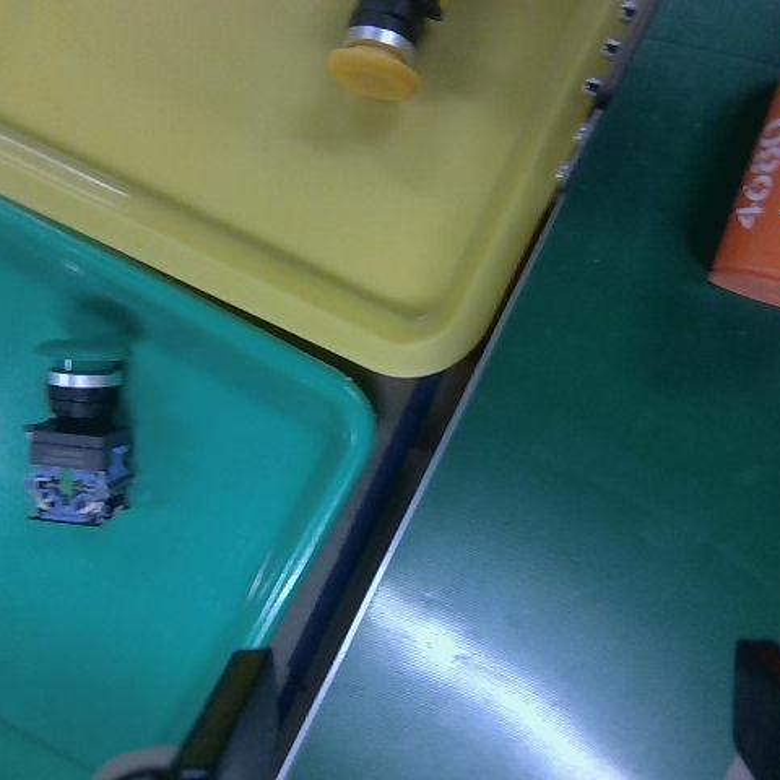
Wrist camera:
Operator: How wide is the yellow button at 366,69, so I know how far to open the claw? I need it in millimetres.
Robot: About 36 mm.
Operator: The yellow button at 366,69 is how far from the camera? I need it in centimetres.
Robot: Its depth is about 30.4 cm.
